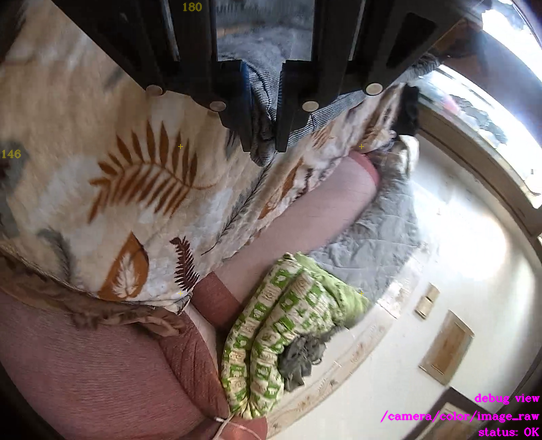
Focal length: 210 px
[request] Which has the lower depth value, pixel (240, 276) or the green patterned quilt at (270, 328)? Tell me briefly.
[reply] The green patterned quilt at (270, 328), I think.
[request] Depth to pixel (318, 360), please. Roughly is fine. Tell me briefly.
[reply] I'd say 20 in.
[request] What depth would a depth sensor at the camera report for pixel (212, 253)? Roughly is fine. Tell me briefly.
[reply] Pixel (212, 253) sits about 18 in away.
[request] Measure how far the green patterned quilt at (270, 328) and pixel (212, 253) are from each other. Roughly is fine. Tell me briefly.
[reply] Best guess: 8 in.
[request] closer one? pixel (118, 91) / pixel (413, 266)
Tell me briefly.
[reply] Pixel (118, 91) is closest.
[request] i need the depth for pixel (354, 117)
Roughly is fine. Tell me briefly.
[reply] Approximately 22 in.
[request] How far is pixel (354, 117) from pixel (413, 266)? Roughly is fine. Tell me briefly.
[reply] Around 29 in.
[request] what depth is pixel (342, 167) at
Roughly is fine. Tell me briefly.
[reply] 28 in, roughly.
